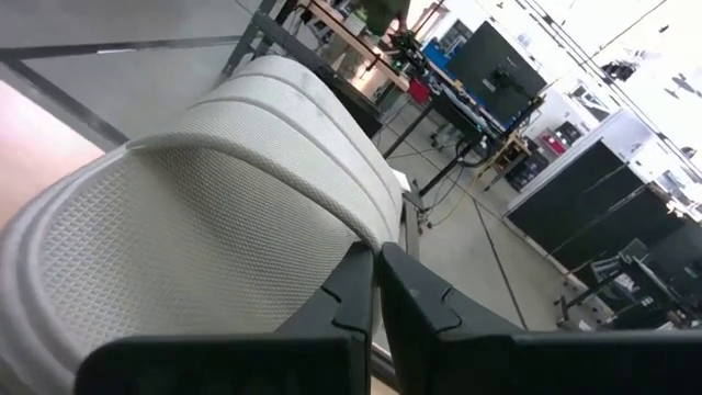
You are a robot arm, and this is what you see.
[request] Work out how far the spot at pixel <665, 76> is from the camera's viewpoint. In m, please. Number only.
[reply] 4.24
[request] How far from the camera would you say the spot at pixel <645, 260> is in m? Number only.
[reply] 3.49
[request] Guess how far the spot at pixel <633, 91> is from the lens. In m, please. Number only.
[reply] 4.45
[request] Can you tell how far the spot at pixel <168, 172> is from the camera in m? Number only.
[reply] 0.12
